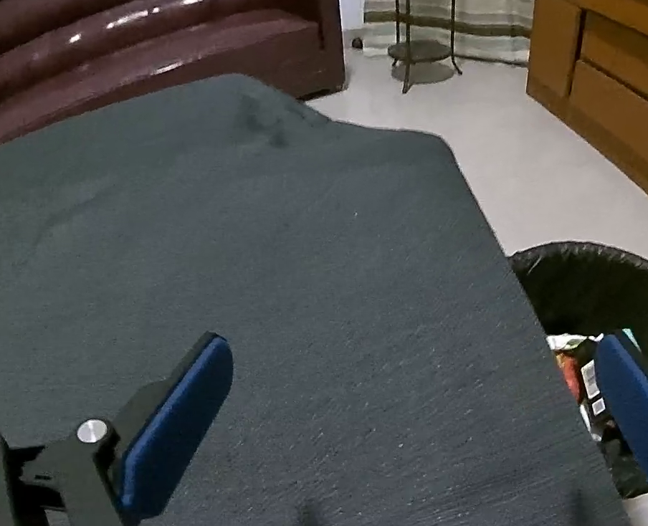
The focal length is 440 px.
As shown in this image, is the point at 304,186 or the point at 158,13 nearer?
the point at 304,186

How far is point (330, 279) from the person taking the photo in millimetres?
244

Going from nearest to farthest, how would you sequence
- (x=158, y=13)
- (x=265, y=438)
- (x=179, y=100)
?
(x=265, y=438) < (x=179, y=100) < (x=158, y=13)

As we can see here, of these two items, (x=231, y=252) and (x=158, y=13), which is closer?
(x=231, y=252)

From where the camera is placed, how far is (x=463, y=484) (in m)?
0.153

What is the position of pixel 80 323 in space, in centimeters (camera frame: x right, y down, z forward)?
(-15.4, 4.1, 24.6)

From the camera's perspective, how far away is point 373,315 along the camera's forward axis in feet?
0.730

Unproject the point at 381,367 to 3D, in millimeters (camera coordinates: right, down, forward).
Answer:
(25, 49, 200)

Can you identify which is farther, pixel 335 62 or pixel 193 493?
pixel 335 62

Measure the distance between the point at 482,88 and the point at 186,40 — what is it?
4.136 feet

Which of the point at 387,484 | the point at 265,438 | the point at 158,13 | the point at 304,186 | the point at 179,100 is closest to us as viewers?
the point at 387,484

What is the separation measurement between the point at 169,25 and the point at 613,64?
1758 mm

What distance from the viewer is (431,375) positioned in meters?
0.192

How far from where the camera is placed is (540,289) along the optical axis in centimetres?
37.3

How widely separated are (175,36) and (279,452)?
74.91 inches

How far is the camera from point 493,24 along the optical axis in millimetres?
1710

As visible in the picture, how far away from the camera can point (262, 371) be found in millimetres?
208

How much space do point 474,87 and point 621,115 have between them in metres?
0.745

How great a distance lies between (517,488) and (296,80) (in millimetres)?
1735

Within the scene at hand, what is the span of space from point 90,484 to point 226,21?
1.999 meters

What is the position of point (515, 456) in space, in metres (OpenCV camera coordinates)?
(0.073, 0.081, 0.156)

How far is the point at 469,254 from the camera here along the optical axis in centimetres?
24.0

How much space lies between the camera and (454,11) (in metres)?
1.716
